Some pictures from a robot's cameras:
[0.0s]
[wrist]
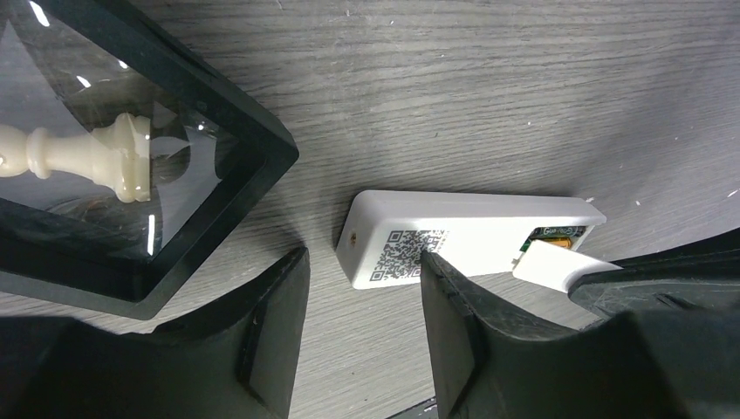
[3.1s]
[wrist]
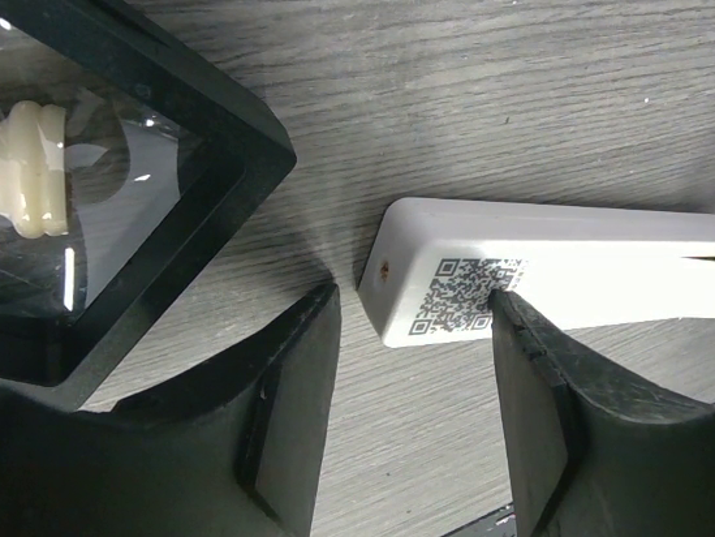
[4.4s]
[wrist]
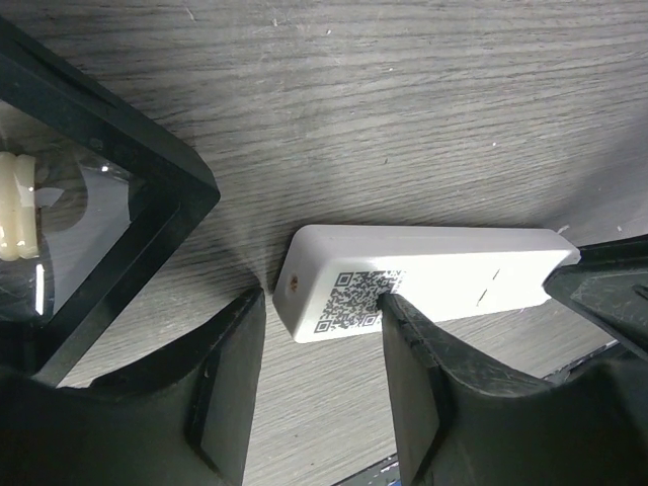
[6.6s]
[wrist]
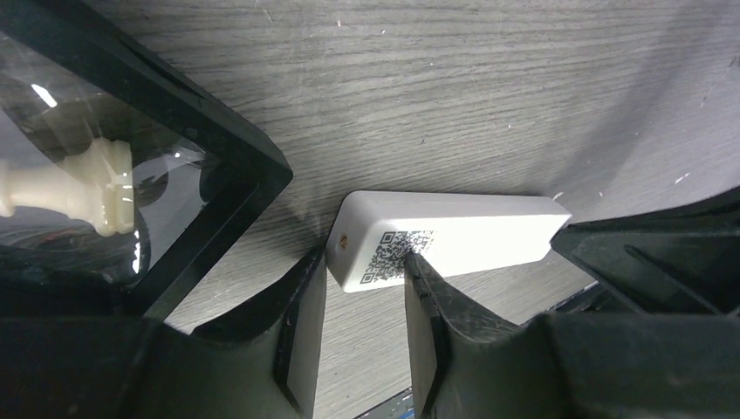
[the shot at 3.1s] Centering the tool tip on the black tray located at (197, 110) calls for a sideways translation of 3 cm left.
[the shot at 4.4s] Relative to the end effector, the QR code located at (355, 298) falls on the right.
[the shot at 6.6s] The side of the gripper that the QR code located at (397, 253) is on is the right.
